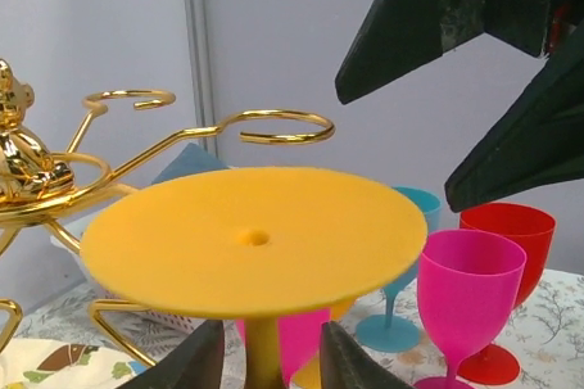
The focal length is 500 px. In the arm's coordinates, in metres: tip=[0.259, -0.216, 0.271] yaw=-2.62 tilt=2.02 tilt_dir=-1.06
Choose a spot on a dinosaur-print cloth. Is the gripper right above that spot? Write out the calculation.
Dinosaur-print cloth: pixel (57, 378)
Spot straight below the gripper: (264, 332)
Offset right in the image ~ -0.214 m
Offset up in the image ~ 0.264 m, ignoring height (the point only appears below the landing spot because of the viewpoint)
Image right, in the arm's axes = (cos(yaw), sin(yaw)) = (cos(-2.62), sin(-2.62)) = (-0.867, -0.498)
Image up, in the arm's axes = (-sin(yaw), cos(yaw)) = (0.498, -0.867)
Move = offset right * image right + offset up * image up = -0.214 * (-0.867, -0.498) + 0.264 * (0.498, -0.867) = (0.317, -0.122) m
New position = tip + move = (0.259, -0.216) + (0.317, -0.122) = (0.576, -0.338) m
Distance to move = sqrt(0.317**2 + (-0.122)**2) = 0.340 m
Lined up (within 0.02 m)? 0.340 >= 0.02, so no
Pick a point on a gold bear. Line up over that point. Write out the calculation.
Gold bear: pixel (19, 170)
Spot straight below the gripper: (264, 332)
Offset right in the image ~ -0.086 m
Offset up in the image ~ 0.046 m
Image right, in the arm's axes = (cos(yaw), sin(yaw)) = (cos(-2.62), sin(-2.62)) = (-0.867, -0.498)
Image up, in the arm's axes = (-sin(yaw), cos(yaw)) = (0.498, -0.867)
Move = offset right * image right + offset up * image up = -0.086 * (-0.867, -0.498) + 0.046 * (0.498, -0.867) = (0.097, 0.003) m
New position = tip + move = (0.259, -0.216) + (0.097, 0.003) = (0.356, -0.213) m
Distance to move = sqrt(0.097**2 + 0.003**2) = 0.097 m
Lined up to begin with (within 0.02 m)? 0.097 >= 0.02, so no
